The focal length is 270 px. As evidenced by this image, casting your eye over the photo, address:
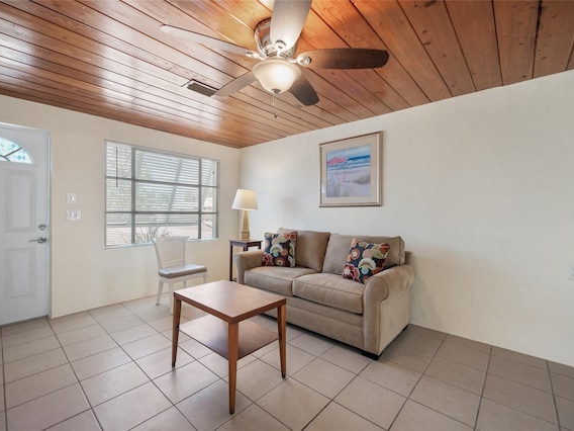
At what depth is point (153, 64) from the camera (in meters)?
1.99

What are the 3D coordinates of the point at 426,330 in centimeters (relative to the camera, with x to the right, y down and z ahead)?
(142, 117, 273)

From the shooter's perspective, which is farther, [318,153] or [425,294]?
[318,153]

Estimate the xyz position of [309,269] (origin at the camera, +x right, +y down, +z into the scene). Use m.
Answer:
(0.26, 0.63, 3.14)

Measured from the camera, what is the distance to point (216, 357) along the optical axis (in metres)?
2.18

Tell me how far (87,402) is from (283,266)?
205 cm

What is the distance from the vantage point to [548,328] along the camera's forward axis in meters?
2.18

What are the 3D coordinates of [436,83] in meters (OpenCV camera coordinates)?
(1.27, -1.13, 2.28)

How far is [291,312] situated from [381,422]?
4.21ft

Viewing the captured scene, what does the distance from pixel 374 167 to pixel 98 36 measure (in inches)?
105

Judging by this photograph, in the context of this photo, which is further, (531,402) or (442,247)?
(442,247)

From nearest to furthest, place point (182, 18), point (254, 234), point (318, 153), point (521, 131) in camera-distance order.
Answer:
point (182, 18)
point (521, 131)
point (318, 153)
point (254, 234)

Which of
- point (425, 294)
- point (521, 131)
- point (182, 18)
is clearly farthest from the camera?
point (425, 294)

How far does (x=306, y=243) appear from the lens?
333 centimetres

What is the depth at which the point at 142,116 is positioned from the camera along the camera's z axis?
124 inches

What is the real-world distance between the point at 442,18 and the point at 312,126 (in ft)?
6.70

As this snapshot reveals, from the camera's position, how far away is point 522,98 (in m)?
2.28

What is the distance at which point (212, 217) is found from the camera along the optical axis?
4.43 m

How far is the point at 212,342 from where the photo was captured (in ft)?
6.07

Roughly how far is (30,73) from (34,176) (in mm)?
1197

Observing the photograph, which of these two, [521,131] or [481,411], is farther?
[521,131]

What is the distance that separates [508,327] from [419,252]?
0.93 metres

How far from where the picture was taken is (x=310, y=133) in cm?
369
